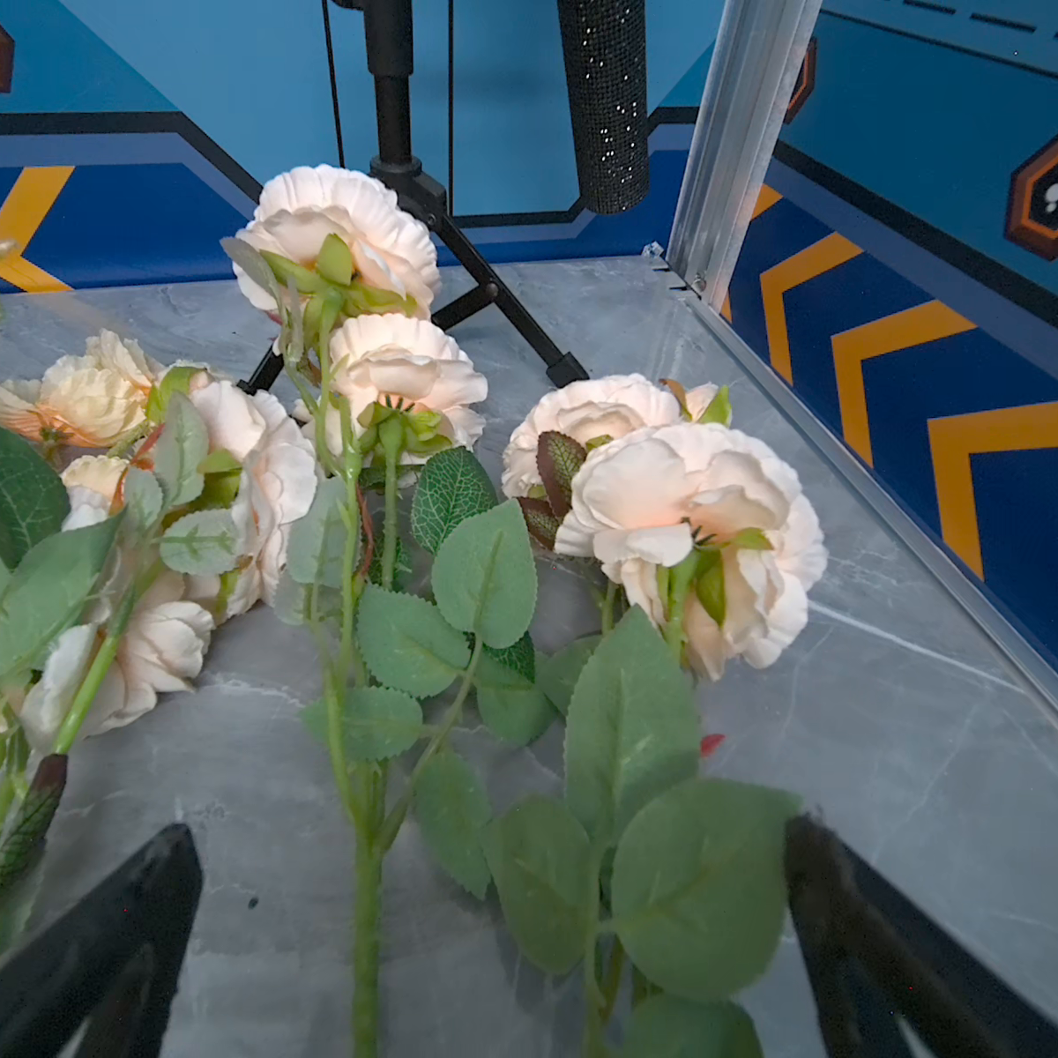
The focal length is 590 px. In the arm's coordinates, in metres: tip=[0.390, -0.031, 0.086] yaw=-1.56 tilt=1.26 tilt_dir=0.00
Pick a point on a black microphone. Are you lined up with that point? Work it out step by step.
Black microphone: pixel (595, 82)
Where the gripper would land if it went straight down: (481, 967)
Gap right in the picture ~ 0.047 m
Gap up in the picture ~ 0.321 m
Picture right, in the arm's axes = (cos(yaw), sin(yaw)) = (cos(-1.56), sin(-1.56)) = (0.011, -1.000)
Picture up, in the arm's axes = (-sin(yaw), cos(yaw)) = (1.000, 0.011)
Move = gap right * picture right + gap up * picture up = 0.047 * (0.011, -1.000) + 0.321 * (1.000, 0.011) = (0.322, -0.043) m
Target = tip + move = (0.390, -0.031) + (0.322, -0.043) = (0.712, -0.074) m
Distance to move = sqrt(0.322**2 + (-0.043)**2) = 0.325 m
Lined up (within 0.02 m)? 0.325 >= 0.02, so no
